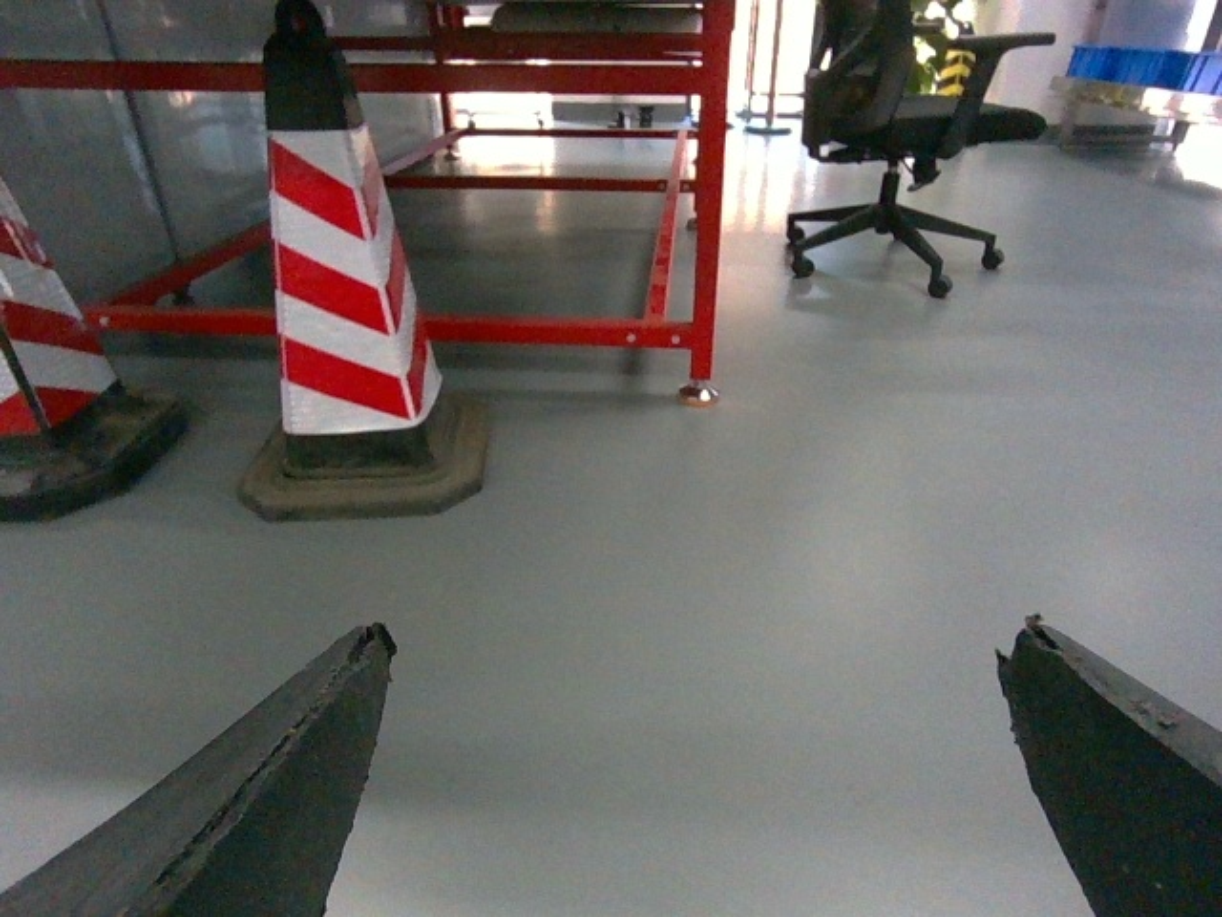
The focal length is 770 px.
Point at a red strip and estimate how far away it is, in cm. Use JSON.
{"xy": [316, 371], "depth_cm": 110.8}
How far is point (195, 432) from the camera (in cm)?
136.7
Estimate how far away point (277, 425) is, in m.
1.327
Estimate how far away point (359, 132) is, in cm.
103.5
